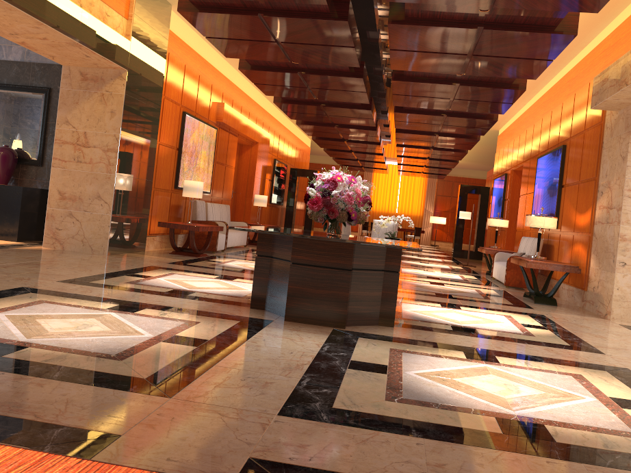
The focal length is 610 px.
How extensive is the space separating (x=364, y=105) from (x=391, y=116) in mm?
5690

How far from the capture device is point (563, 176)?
10.4 meters

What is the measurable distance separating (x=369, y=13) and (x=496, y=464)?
324 inches

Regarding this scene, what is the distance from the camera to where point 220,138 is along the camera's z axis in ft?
45.0

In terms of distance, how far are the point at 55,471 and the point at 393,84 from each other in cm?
1003

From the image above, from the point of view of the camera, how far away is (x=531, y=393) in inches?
144

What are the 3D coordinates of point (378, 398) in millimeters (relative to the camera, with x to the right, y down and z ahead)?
(327, 842, 3207)

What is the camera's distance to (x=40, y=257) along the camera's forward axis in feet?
25.4

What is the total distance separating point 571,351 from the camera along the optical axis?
5.19 m

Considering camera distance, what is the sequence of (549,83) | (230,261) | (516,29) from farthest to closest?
(549,83)
(230,261)
(516,29)

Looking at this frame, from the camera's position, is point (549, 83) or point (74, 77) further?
point (549, 83)

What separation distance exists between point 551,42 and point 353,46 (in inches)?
102

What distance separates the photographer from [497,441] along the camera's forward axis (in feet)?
9.02

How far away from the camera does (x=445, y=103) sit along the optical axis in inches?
449

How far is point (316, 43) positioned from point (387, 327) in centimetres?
457

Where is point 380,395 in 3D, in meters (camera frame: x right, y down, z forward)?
(0.35, 0.84, 3.26)

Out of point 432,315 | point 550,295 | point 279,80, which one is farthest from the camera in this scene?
point 279,80

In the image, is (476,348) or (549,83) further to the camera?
(549,83)

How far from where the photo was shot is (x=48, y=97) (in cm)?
1008

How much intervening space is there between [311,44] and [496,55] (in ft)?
8.23

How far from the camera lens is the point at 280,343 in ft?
13.9

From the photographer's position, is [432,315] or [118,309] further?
[432,315]

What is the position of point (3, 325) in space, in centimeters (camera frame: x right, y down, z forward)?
(-200, 57, 390)
